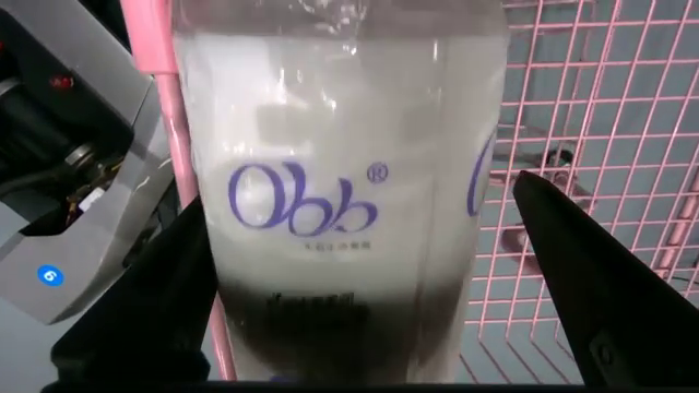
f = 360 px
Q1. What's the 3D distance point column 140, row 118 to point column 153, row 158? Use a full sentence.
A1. From point column 140, row 118 to point column 153, row 158 it is 7.0 centimetres.

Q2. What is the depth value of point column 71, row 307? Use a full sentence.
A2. The camera's distance to point column 71, row 307 comes out to 73.4 centimetres.

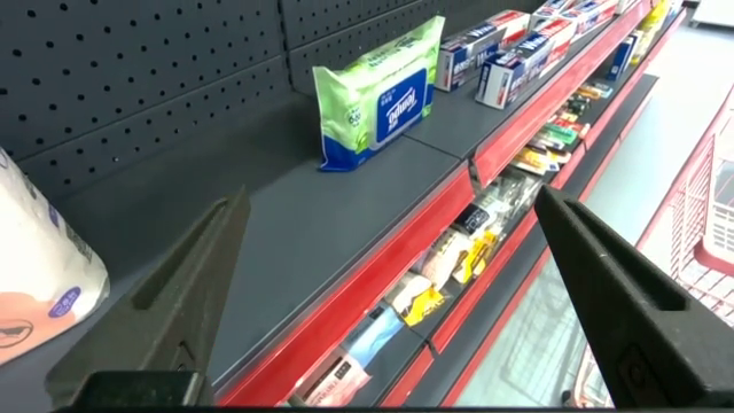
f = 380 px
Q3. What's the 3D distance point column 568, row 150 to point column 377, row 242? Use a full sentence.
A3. From point column 568, row 150 to point column 377, row 242 it is 99.7 centimetres.

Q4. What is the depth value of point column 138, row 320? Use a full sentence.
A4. The camera's distance to point column 138, row 320 comes out to 7.6 centimetres.

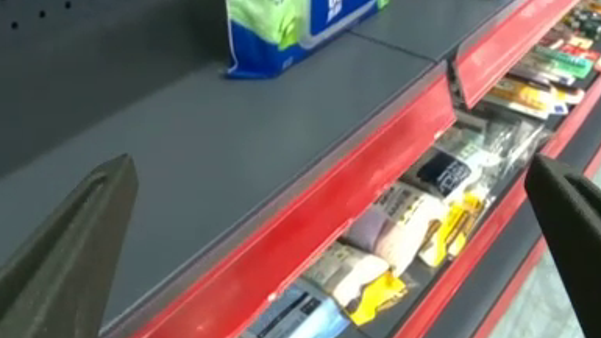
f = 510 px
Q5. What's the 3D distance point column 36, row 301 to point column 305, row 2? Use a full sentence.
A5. From point column 36, row 301 to point column 305, row 2 it is 31.4 centimetres.

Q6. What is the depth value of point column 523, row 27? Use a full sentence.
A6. The camera's distance to point column 523, row 27 comes out to 47.8 centimetres.

